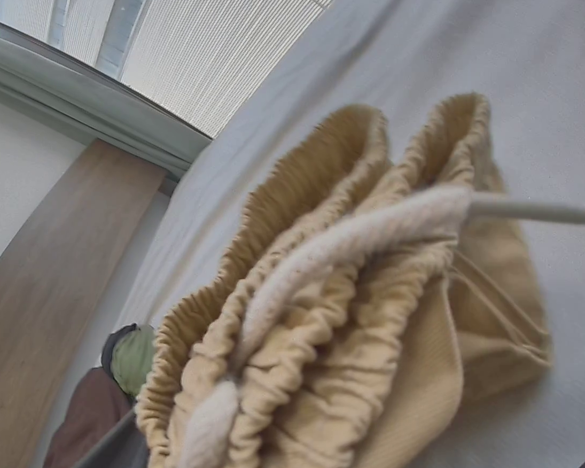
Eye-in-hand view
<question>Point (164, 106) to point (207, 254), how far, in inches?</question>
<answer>38.9 inches</answer>
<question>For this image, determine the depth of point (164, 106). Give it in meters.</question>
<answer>1.055 meters</answer>
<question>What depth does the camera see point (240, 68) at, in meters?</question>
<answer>0.954 meters</answer>
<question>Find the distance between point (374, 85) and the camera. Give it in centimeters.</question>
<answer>24.9 centimeters</answer>
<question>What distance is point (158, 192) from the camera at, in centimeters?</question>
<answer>118.0 centimeters</answer>
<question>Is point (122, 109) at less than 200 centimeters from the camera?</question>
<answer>yes</answer>
